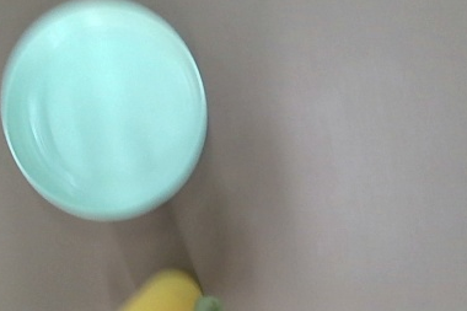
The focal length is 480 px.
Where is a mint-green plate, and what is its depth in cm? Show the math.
Location: (103, 97)
Edges: (1, 108), (205, 108)
Size in pixels = 205 − 1 = 204 px
Actual size ≈ 19.5 cm
Depth = focal length × actual size ÷ size in pixels = 480 × 19.5 ÷ 204 = 45.9 cm
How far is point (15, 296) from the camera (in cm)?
49.5
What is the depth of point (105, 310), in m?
0.486
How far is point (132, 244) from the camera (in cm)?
47.7
